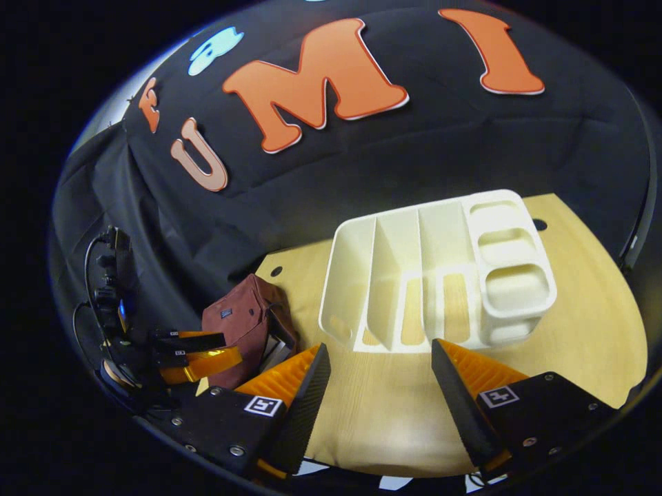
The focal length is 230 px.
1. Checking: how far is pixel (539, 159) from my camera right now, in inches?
It's roughly 11.8 inches from the lens.
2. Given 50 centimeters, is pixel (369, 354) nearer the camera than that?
Yes.
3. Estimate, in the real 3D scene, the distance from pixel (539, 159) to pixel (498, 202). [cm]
Straight line: 26.5 centimeters.
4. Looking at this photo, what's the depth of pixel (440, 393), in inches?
About 9.2 inches from the camera.
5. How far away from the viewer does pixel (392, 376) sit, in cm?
Maybe 30.2 centimeters.
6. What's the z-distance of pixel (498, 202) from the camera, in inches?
Around 10.5 inches.
